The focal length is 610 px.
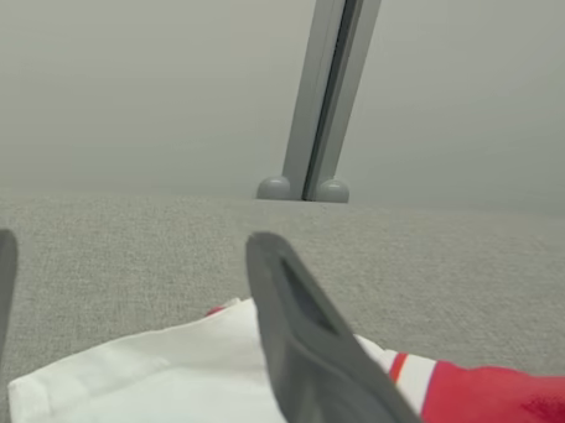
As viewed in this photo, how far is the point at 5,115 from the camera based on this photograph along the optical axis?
2.163ft

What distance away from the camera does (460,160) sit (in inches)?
30.84

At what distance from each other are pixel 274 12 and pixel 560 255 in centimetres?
37.9

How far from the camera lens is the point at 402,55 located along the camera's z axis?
704 mm

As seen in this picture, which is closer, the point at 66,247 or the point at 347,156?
the point at 66,247

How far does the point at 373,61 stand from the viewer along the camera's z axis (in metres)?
0.70

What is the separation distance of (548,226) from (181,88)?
1.286 ft

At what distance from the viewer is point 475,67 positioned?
723mm

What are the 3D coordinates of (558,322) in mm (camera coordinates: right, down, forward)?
(139, 58, 349)

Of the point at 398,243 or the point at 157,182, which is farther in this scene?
the point at 157,182

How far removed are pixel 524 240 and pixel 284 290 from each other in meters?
0.39

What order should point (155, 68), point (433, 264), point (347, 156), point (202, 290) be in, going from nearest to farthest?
point (202, 290)
point (433, 264)
point (155, 68)
point (347, 156)

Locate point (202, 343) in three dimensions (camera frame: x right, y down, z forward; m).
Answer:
(-0.030, 0.050, 0.229)

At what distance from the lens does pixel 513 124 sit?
30.25 inches

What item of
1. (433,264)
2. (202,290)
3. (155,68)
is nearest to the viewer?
(202,290)

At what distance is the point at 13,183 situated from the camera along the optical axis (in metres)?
0.70

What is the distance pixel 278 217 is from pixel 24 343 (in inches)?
7.99

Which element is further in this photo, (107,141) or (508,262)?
(107,141)

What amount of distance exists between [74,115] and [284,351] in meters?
0.65

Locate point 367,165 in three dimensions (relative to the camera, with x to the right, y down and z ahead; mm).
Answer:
(98, -56, 770)

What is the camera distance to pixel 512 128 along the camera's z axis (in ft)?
2.53

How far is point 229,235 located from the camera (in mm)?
385

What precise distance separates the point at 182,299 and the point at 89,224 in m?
0.10
